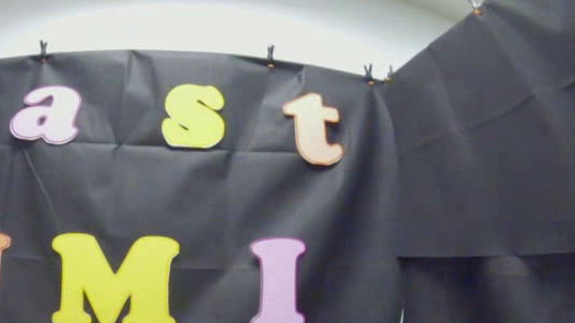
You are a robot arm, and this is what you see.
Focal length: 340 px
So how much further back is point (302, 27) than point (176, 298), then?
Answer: Close to 0.718 m.
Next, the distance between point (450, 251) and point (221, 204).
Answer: Estimated: 0.685 m.
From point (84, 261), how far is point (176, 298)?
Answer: 0.288 m
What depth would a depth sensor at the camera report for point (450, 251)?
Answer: Point (450, 251) sits about 0.846 m away.
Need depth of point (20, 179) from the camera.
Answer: Looks like 0.825 m.
